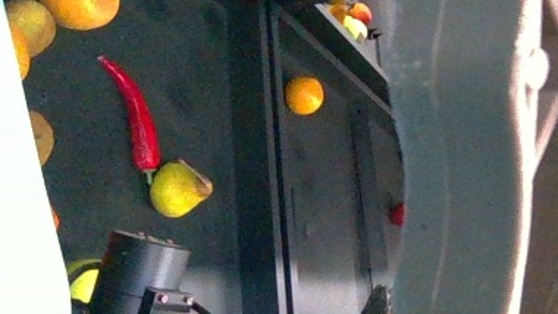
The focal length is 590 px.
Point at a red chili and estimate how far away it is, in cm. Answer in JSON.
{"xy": [132, 112], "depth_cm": 73.2}
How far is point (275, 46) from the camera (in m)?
1.071
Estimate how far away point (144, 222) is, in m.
0.735
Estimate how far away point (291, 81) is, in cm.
123.3
